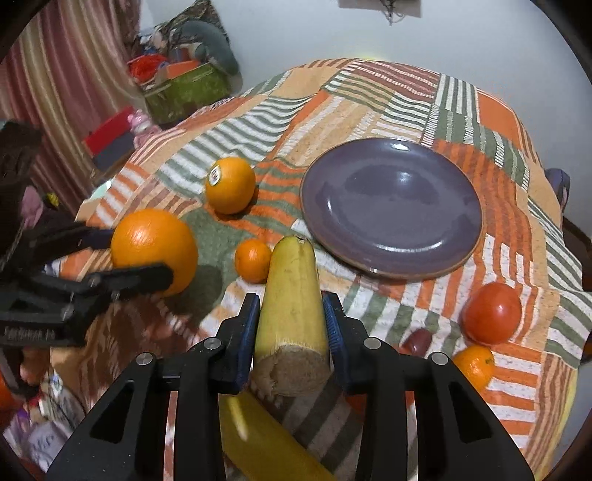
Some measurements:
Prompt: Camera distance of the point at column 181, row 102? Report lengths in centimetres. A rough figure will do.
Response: about 107 cm

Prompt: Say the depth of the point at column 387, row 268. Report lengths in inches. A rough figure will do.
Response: about 6 in

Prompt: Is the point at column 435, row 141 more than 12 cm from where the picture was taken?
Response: yes

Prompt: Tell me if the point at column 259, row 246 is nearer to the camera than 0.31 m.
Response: yes

